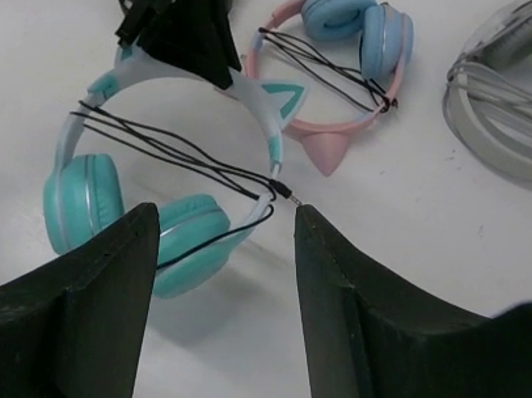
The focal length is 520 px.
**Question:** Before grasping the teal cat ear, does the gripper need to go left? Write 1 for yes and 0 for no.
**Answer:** 0

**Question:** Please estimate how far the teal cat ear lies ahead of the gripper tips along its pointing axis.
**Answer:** 0.241 metres

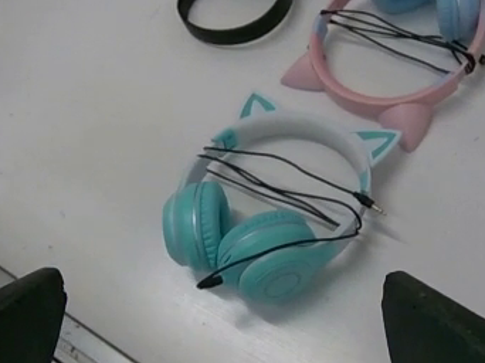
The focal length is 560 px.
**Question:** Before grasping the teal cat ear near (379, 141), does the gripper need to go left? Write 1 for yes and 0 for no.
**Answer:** 0

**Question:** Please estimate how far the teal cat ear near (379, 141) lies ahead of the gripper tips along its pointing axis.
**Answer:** 0.318 metres

